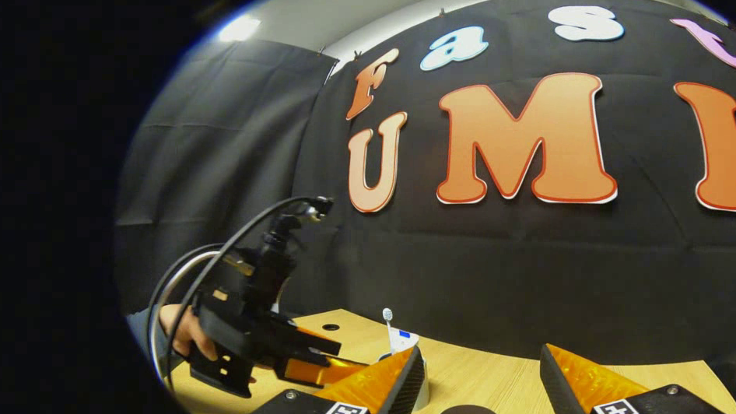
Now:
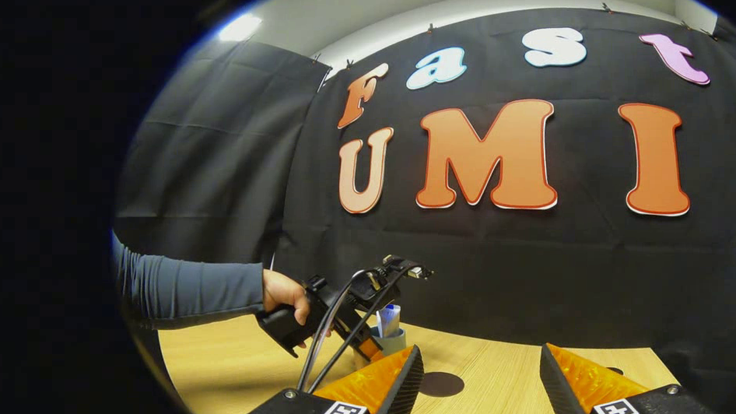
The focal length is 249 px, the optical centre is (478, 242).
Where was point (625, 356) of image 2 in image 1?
[678, 371]
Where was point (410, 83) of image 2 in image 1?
[424, 65]
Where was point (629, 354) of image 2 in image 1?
[682, 368]
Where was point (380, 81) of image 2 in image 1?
[391, 66]
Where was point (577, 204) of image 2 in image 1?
[639, 197]
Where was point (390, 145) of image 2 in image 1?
[404, 131]
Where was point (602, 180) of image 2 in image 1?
[667, 167]
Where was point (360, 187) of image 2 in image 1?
[371, 182]
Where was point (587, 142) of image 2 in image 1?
[644, 121]
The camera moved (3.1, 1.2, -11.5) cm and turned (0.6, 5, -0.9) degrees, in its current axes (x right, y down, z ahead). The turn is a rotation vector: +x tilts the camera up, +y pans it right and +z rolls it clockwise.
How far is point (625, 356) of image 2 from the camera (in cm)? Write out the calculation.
In image 1: (678, 371)
Lens distortion: too large to triangulate
Depth ≈ 43.7 cm
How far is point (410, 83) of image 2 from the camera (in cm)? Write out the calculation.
In image 1: (424, 65)
Lens distortion: too large to triangulate
Depth ≈ 63.2 cm
